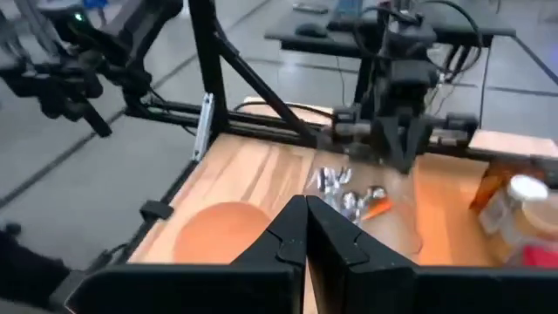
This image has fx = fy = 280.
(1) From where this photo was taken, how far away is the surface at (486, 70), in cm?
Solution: Approximately 280.4 centimetres.
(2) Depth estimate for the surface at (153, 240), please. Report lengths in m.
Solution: Close to 0.478 metres.
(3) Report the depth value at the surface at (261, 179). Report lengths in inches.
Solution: 23.0 inches or so.
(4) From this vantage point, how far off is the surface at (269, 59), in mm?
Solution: Around 3111 millimetres.
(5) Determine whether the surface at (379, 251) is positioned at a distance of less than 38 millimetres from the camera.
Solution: No
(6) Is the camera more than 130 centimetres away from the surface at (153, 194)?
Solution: Yes
